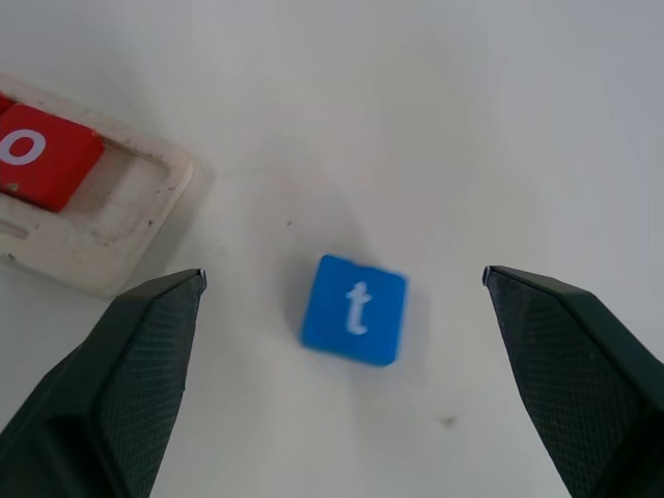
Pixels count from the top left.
Seen from the camera, the tray at x=114, y=224 lies at a depth of fourteen centimetres.
Relative to the camera, the point at x=399, y=281 sits at a depth of fourteen centimetres.
The distance from the camera to the point at x=578, y=366 is seven centimetres.
The depth of the point at x=126, y=159 is fifteen centimetres.
From where the picture was taken, the point at x=289, y=202 is about sixteen centimetres away.
Relative to the camera, the point at x=581, y=323 sits at a depth of seven centimetres.
Looking at the point at x=517, y=363 and the point at x=241, y=117, the one further back is the point at x=241, y=117.
